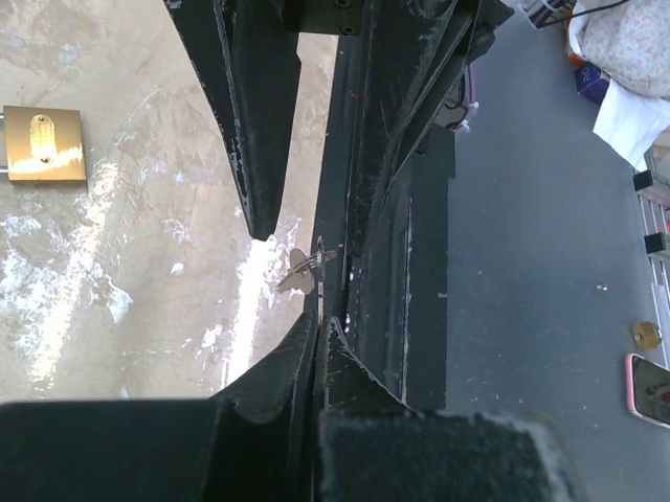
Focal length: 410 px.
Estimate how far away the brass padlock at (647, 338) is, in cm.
57.1
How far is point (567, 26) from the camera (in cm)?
67.0
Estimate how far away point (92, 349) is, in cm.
27.6
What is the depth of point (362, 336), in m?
0.370
